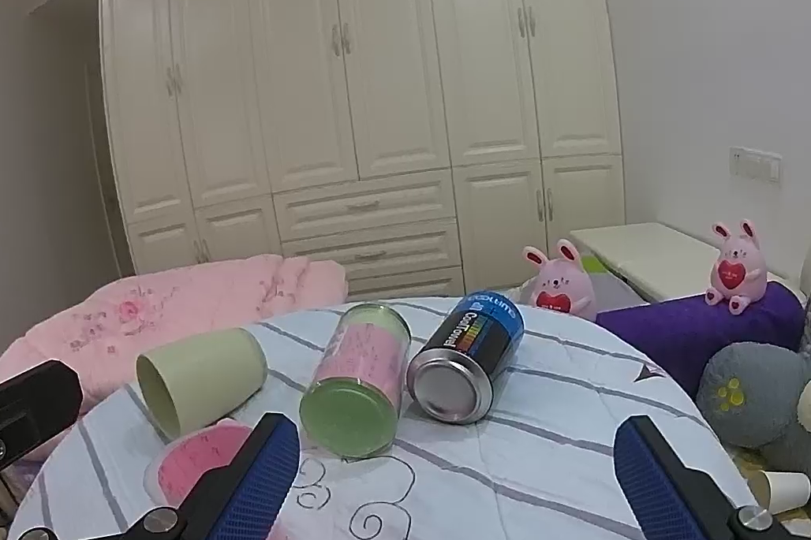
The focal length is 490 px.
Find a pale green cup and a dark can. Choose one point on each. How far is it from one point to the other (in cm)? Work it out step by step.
Pale green cup: pixel (197, 379), depth ≈ 34.3 cm
Dark can: pixel (452, 375), depth ≈ 32.8 cm
Gap across the image ≈ 20.2 cm
Depth gap = 34.3 - 32.8 = 1.5 cm
Straight-line distance = √(gap across the image² + depth gap²) = √(20.2² + 1.5²) = 20.3 cm
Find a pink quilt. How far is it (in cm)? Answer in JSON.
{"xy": [128, 318], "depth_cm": 109.0}
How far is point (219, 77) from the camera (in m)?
1.787
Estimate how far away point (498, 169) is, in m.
2.052
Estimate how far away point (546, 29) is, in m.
1.870
